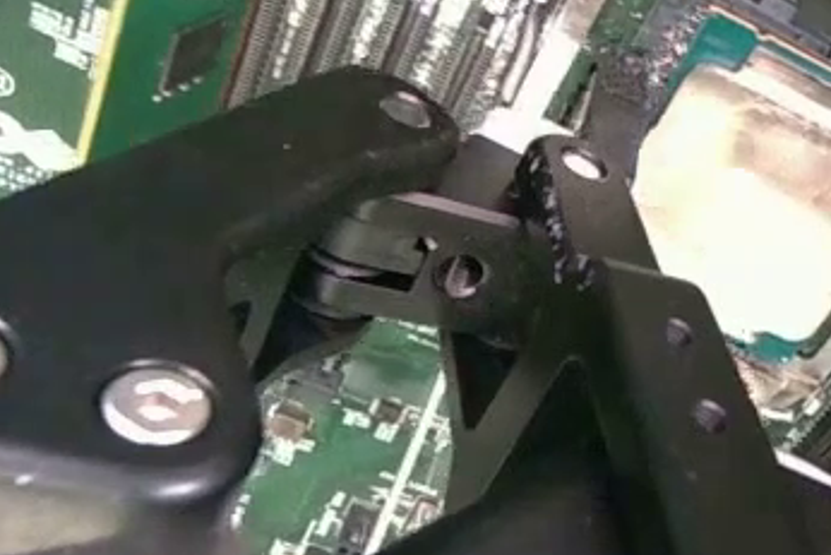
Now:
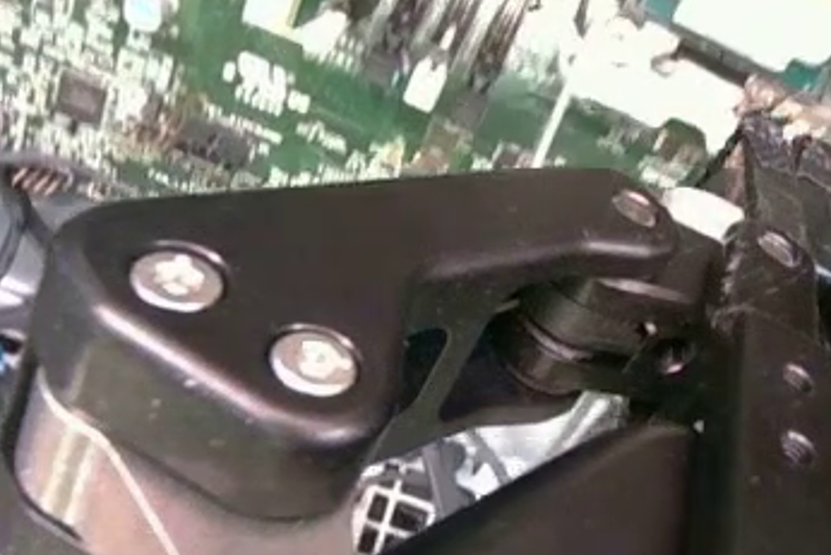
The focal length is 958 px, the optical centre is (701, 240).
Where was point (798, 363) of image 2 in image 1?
on the gripper
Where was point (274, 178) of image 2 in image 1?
hidden
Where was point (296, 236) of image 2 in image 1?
on the gripper
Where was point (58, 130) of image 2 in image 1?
out of view
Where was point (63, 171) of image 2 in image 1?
out of view
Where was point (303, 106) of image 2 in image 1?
hidden
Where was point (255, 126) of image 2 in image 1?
hidden
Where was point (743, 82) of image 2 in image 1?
hidden
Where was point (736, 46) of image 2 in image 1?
hidden
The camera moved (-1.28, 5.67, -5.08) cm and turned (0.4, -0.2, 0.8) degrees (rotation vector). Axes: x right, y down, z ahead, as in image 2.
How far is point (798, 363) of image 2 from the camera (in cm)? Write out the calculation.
In image 1: it moves with the camera, so can't triangulate
Estimated depth ≈ 9.5 cm
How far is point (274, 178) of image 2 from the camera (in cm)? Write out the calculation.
In image 1: hidden, so can't triangulate
Estimated depth ≈ 24.3 cm
